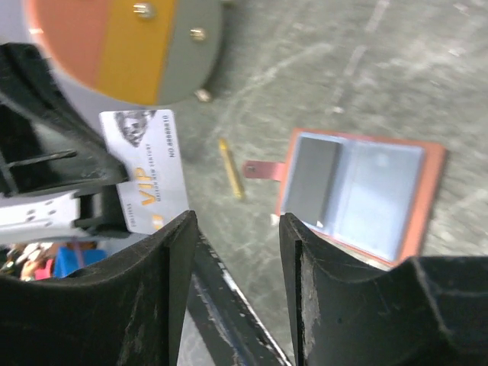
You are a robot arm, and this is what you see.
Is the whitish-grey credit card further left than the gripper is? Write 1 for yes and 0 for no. 1
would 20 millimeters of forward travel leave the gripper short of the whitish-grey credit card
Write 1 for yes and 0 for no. 1
